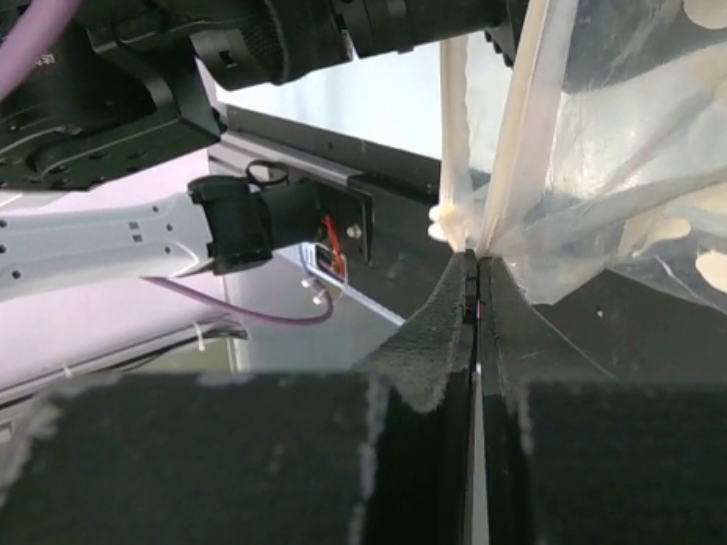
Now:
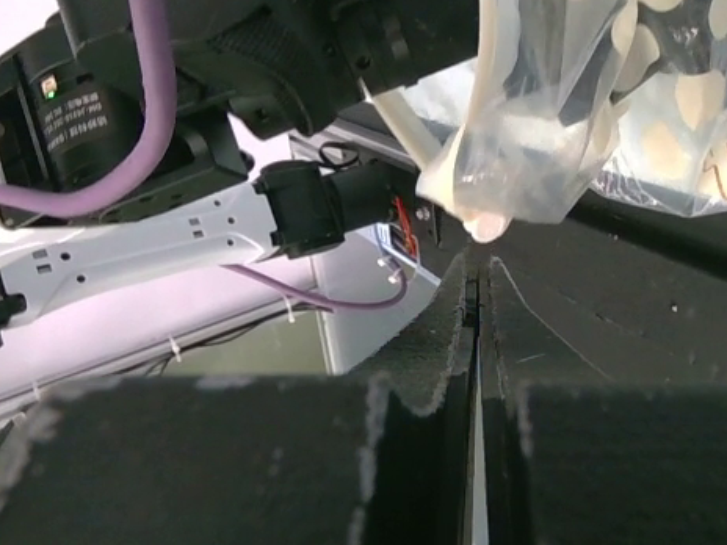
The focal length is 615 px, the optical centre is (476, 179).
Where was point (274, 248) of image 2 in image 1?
[209, 259]
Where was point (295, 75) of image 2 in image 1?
moved
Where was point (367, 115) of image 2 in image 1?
[296, 137]
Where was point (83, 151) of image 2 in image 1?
moved
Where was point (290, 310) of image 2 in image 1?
[200, 338]
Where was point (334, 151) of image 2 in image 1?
[261, 170]
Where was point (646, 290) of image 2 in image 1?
[574, 298]
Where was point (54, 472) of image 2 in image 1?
on the gripper
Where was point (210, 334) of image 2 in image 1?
[109, 363]
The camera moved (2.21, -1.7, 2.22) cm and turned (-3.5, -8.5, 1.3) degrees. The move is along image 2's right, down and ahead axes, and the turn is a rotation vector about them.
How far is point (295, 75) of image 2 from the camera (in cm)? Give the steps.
In image 1: it moved, so can't triangulate
Estimated depth ≈ 19.9 cm
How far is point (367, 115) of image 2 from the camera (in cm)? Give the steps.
In image 1: (296, 137)
Lens distortion: small
With the camera's turn undone = (296, 137) rotated by (3.5, 8.5, -1.3) degrees = (390, 104)
Shift in x = 390 - 367 = 23 px
Pixels from centre = 390 - 476 = -86 px
Depth = (focal length · move right - pixels from centre · move ahead) / shift = (615 · 2.21 - (-86) · 2.22) / 23 = (1359.15 - (-190.92)) / 23 = 1550.07 / 23 = 67.4 cm
